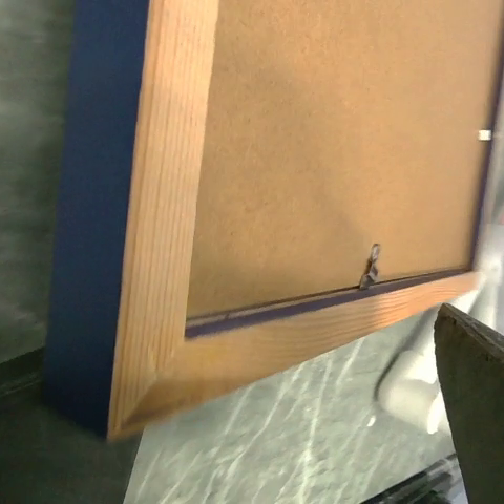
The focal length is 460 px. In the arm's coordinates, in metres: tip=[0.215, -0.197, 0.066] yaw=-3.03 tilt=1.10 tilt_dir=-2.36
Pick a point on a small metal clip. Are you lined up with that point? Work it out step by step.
Small metal clip: at (370, 277)
Spot straight below the gripper: (239, 290)
Offset right in the picture ≈ 0.101 m
Offset up in the picture ≈ -0.024 m (as if seen from straight overhead; perspective puts the point's pixel above the landing spot)
Picture right, in the arm's axes = (cos(yaw), sin(yaw)) = (cos(-3.03), sin(-3.03)) = (-0.994, -0.111)
Picture up, in the arm's axes = (-sin(yaw), cos(yaw)) = (0.111, -0.994)
Move = offset right × picture right + offset up × picture up = 0.101 × (-0.994, -0.111) + (-0.024) × (0.111, -0.994) = (-0.103, 0.013) m
New position = tip + move = (0.215, -0.197) + (-0.103, 0.013) = (0.112, -0.184) m
Distance to move = √((-0.103)² + 0.013²) = 0.104 m
Lined up (within 0.02 m)? 0.104 ≥ 0.02, so no
